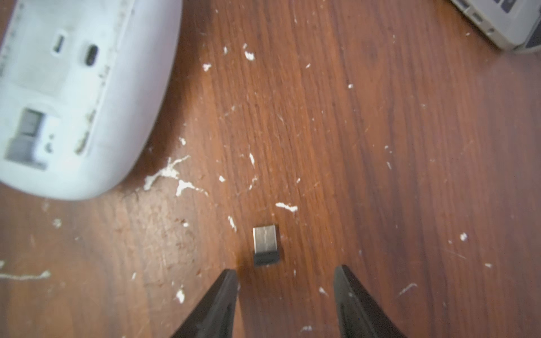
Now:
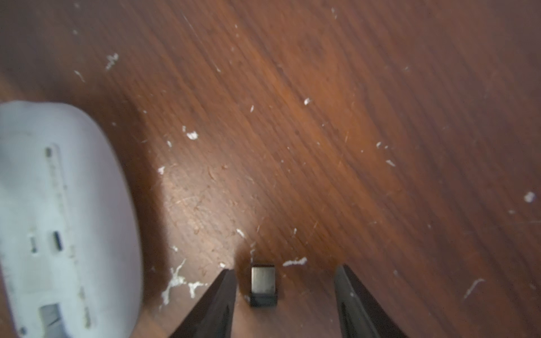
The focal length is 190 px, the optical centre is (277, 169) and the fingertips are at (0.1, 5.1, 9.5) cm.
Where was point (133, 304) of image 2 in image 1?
[129, 161]
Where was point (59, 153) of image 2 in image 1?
out of view
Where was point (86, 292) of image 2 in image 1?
[97, 118]
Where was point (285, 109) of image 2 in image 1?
[332, 81]
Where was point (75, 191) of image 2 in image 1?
[140, 21]
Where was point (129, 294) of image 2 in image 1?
[131, 149]
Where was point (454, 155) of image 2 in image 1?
[431, 182]
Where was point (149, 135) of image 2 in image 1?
[211, 32]
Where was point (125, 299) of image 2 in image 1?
[125, 151]
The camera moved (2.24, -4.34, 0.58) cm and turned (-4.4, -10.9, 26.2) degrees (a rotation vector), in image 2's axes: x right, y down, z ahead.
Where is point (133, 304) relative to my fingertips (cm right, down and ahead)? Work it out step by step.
Same point in image 1: (129, 161)
Lens distortion: small, but non-square pixels can throw off triangulation
Estimated depth ≈ 8.8 cm
Right of the camera ≈ -6.7 cm
Down from the camera ≈ 5.8 cm
Offset = (right, down, depth) − fingertips = (-6.7, 5.8, 8.8) − (0.1, 5.1, 9.5) = (-6.8, 0.7, -0.7) cm
Between the fingers? no
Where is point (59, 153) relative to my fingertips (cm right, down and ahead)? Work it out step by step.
Same point in image 1: out of view, so can't triangulate
Estimated depth ≈ 7.8 cm
Right of the camera = (x − centre x) × depth / focal length = (59 − 277) × 7.8 / 190 = -8.9 cm
Down from the camera = (y − centre y) × depth / focal length = (153 − 169) × 7.8 / 190 = -0.7 cm
Offset = (right, down, depth) − fingertips = (-8.9, -0.7, 7.8) − (0.1, 5.1, 9.5) = (-9.0, -5.8, -1.7) cm
Between the fingers? no
